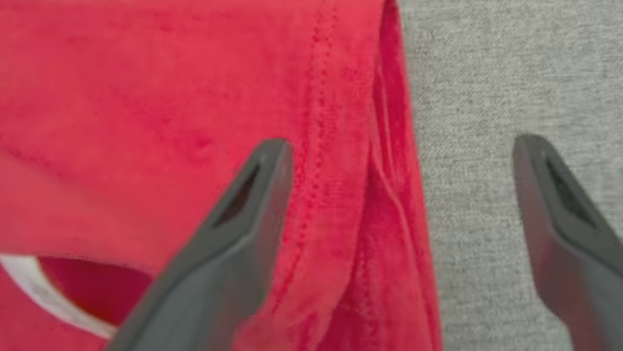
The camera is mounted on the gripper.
- What's the distance from my viewpoint to the surface at (562, 136)? [inches] Number only.
= 5.7
- What's the distance from my viewpoint to the surface at (325, 322)? [inches] Number only.
= 5.1
- What's the distance from my viewpoint to the surface at (524, 68)? [inches] Number only.
= 5.9
- What's the distance from my viewpoint to the surface at (182, 296)? [inches] Number only.
= 3.0
